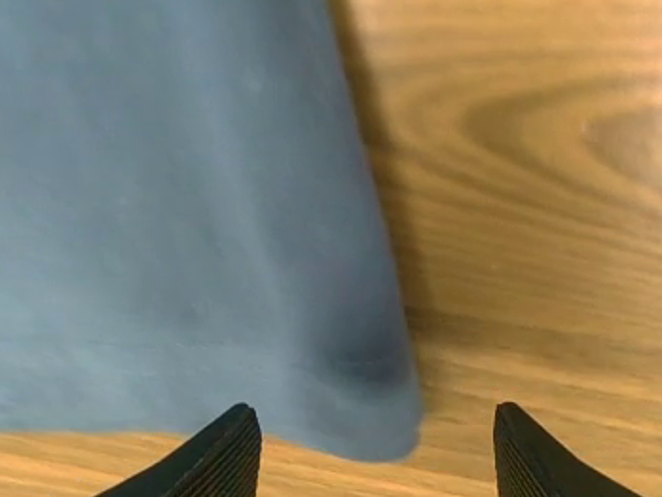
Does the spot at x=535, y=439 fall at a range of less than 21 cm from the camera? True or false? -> true
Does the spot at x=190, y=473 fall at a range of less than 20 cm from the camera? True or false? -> true
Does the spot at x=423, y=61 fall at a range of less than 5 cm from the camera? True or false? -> false
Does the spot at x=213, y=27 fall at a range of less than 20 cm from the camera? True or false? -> true
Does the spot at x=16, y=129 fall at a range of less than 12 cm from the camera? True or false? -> false
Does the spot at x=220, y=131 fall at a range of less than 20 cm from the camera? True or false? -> true
